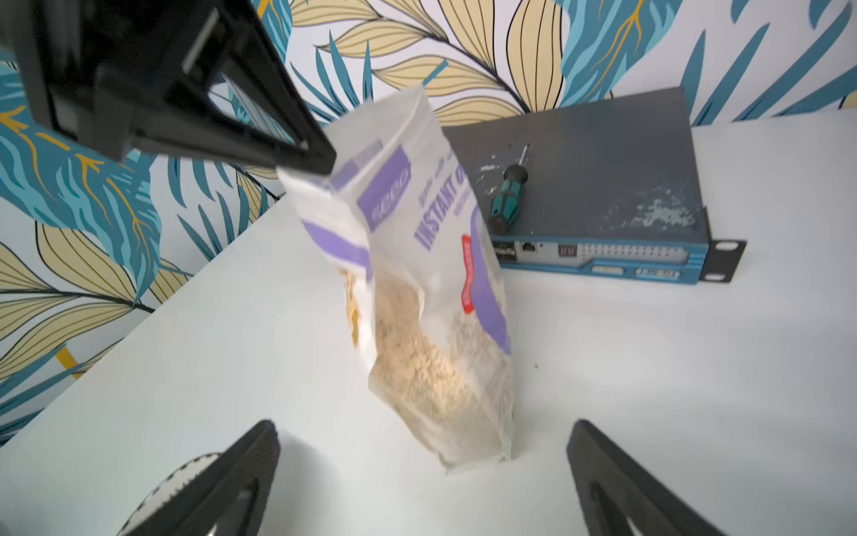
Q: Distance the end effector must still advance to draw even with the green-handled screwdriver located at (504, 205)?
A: About 229 millimeters
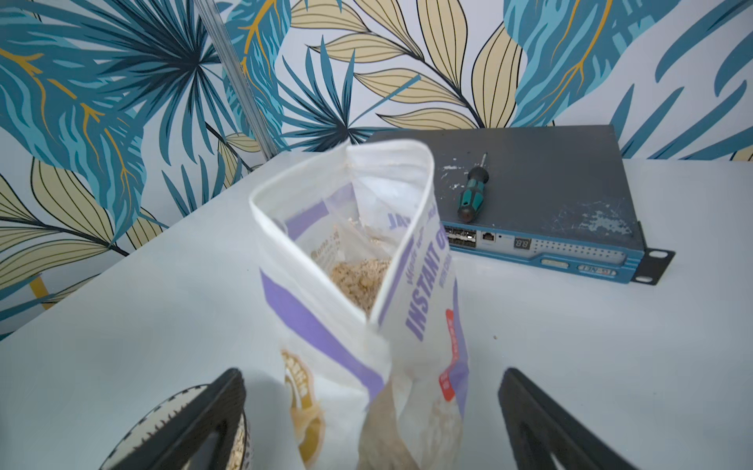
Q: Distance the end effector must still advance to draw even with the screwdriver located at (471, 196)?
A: About 235 millimeters
